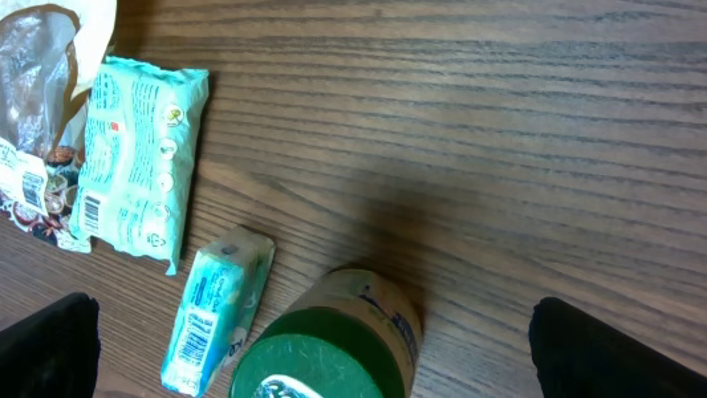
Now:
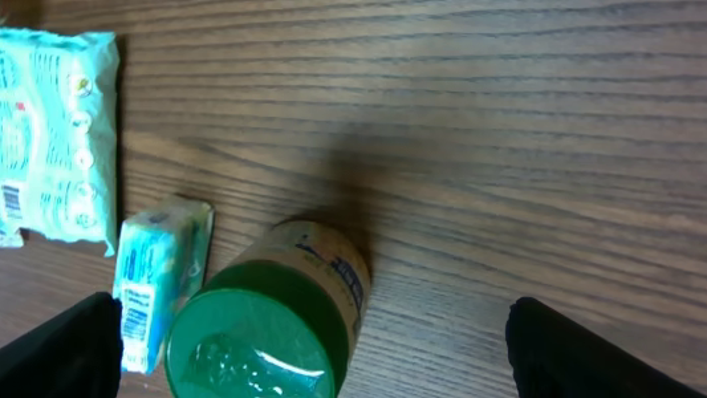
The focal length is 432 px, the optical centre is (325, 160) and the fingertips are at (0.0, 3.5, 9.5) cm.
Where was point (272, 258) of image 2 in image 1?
[338, 306]
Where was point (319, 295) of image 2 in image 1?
[382, 350]
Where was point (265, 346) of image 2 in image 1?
[330, 395]
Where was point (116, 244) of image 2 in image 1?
[180, 266]
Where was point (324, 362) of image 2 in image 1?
out of view
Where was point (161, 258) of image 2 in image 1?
[228, 289]
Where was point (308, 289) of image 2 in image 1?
[372, 343]
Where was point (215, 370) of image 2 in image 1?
out of view
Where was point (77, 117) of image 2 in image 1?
[165, 144]
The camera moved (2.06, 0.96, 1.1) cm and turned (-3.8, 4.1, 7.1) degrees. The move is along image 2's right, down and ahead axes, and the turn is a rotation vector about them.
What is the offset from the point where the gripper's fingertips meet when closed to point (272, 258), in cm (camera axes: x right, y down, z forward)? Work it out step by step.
Same point in image 1: (338, 306)
Lens distortion: small
With the camera's turn undone = (338, 306) rotated by (3.8, -4.1, -7.1) degrees = (323, 274)
Parallax in x = 323 − 272 = 51 px
Pixels from centre = 323 − 325 = -2 px
Depth = (focal length × move right − pixels from centre × move ahead) / parallax = (432 × 2.06 − (-2) × 1.1) / 51 = (889.92 − (-2.2)) / 51 = 892.12 / 51 = 17.5 cm
Right of the camera = (x − centre x) × depth / focal length = (272 − 325) × 17.5 / 432 = -2.1 cm
Down from the camera = (y − centre y) × depth / focal length = (258 − 160) × 17.5 / 432 = 4.0 cm
From the fingertips = (right, down, depth) − fingertips = (-2.1, 4.0, 17.5) − (0.0, 3.5, 9.5) = (-2.1, 0.5, 8.0) cm
Between the fingers? no
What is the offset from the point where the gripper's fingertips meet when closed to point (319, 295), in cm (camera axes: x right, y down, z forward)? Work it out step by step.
Same point in image 1: (382, 350)
Lens distortion: small
With the camera's turn undone = (382, 350) rotated by (3.8, -4.1, -7.1) degrees = (370, 309)
Parallax in x = 370 − 319 = 51 px
Pixels from centre = 370 − 325 = 45 px
Depth = (focal length × move right − pixels from centre × move ahead) / parallax = (432 × 2.06 − 45 × 1.1) / 51 = (889.92 − 49.5) / 51 = 840.42 / 51 = 16.5 cm
Right of the camera = (x − centre x) × depth / focal length = (319 − 325) × 16.5 / 432 = -0.2 cm
Down from the camera = (y − centre y) × depth / focal length = (295 − 160) × 16.5 / 432 = 5.2 cm
From the fingertips = (right, down, depth) − fingertips = (-0.2, 5.2, 16.5) − (0.0, 3.5, 9.5) = (-0.2, 1.7, 7.0) cm
Between the fingers? no
